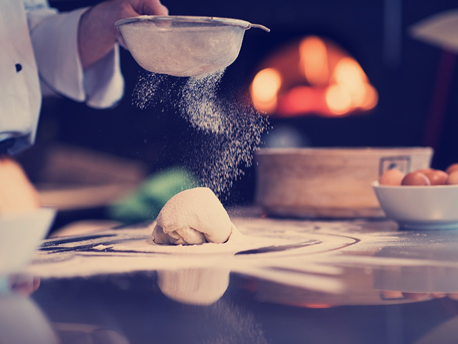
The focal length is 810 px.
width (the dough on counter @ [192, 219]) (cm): 11.3
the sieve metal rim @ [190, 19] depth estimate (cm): 120.4
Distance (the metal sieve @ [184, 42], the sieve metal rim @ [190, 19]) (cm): 4.5
